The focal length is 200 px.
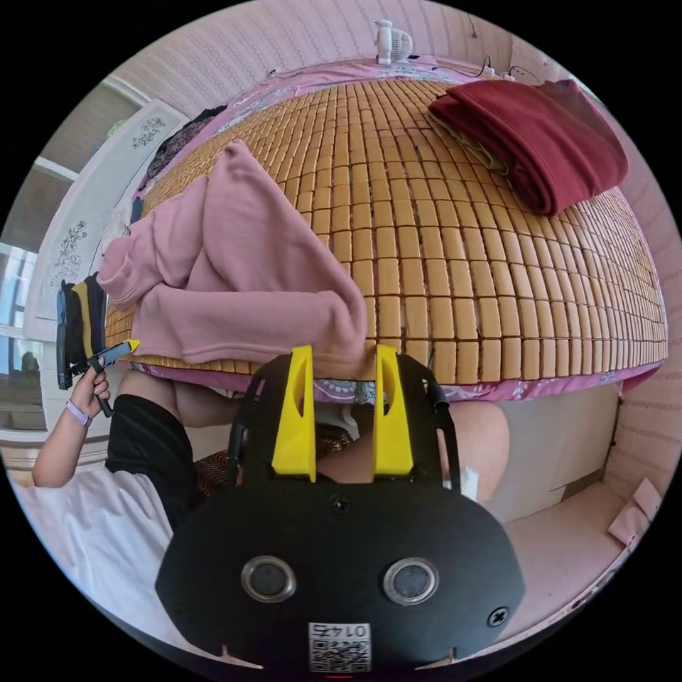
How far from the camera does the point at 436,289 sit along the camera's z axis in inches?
7.16

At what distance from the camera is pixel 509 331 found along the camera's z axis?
0.526 ft

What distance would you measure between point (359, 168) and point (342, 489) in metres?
0.345

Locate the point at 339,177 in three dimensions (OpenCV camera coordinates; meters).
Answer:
(-0.005, -0.243, 0.223)

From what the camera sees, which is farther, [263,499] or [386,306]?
[386,306]

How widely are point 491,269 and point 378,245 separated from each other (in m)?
0.130

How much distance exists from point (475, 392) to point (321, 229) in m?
0.256

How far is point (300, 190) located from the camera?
0.237m

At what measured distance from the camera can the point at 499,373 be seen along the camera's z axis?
0.162 meters

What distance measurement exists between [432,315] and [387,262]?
0.239 feet

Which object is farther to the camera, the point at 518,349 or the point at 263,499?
the point at 518,349

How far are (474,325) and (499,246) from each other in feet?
0.346

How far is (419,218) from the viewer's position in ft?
0.633

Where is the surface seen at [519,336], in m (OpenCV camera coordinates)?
(0.181, -0.012, 0.156)

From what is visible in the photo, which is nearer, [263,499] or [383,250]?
[263,499]

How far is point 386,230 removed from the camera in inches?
7.92

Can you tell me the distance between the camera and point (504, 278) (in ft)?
0.541

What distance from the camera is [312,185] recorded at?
9.04 inches

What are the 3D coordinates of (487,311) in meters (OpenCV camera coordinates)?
(0.147, -0.037, 0.168)

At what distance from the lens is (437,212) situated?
0.189 metres

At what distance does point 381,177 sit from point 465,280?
181mm
